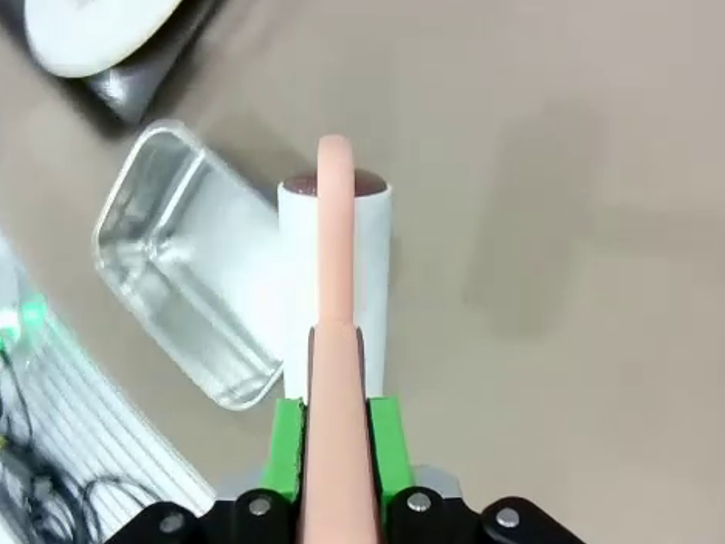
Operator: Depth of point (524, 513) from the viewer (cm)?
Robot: 10.6 cm
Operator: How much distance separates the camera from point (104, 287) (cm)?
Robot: 47.1 cm
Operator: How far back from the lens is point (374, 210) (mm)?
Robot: 208 mm
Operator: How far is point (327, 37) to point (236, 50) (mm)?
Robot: 77 mm
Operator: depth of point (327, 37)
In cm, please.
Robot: 37.3 cm
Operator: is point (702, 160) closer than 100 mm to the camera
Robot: No
